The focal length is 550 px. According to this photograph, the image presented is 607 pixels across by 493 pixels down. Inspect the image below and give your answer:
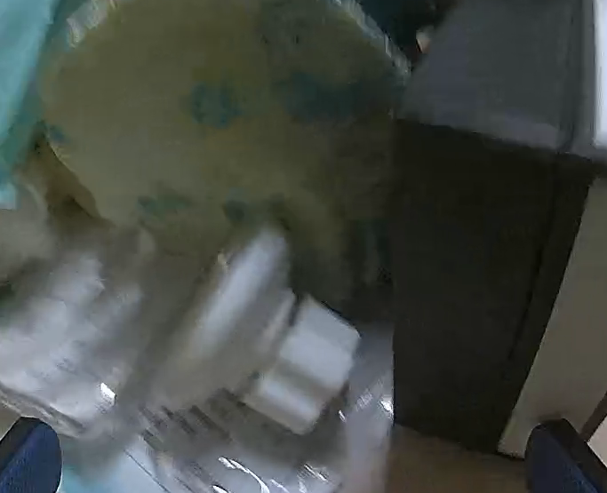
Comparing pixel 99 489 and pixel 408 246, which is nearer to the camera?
pixel 408 246

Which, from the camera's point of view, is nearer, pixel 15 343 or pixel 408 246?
pixel 408 246

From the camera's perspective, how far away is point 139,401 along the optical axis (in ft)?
0.461

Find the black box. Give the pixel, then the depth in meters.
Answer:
(541, 231), 0.069 meters

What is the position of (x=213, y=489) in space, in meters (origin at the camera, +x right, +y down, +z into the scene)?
(-0.022, 0.061, 0.126)

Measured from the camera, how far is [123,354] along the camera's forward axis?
0.143m

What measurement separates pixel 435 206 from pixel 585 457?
0.059m

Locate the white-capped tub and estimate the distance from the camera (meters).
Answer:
[282, 329], 0.120 meters

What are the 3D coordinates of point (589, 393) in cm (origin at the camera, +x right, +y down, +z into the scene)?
(5.5, 2.8, 9.2)

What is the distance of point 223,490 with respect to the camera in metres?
0.126

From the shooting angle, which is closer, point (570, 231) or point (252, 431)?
point (570, 231)

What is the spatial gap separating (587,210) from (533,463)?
64mm

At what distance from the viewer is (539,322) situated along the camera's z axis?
0.271 ft

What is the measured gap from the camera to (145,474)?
0.424ft

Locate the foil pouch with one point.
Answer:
(221, 472)

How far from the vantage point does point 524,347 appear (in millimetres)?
89

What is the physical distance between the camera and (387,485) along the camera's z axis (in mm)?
124

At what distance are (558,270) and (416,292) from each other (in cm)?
2.5

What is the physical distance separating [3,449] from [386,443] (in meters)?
0.090

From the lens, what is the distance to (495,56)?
7.4 cm

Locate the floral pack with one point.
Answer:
(203,107)
